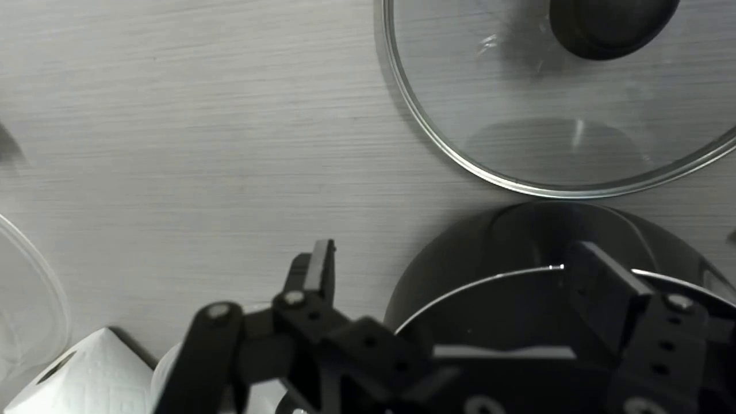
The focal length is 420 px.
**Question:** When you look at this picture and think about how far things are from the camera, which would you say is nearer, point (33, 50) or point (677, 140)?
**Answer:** Point (677, 140), I think.

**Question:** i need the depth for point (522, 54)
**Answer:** Point (522, 54) sits about 26.6cm away.

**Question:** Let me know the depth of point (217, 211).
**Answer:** About 36.8cm.

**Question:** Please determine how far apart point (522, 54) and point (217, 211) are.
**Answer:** Close to 26.9cm.

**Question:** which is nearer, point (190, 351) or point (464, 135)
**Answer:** It's point (190, 351).

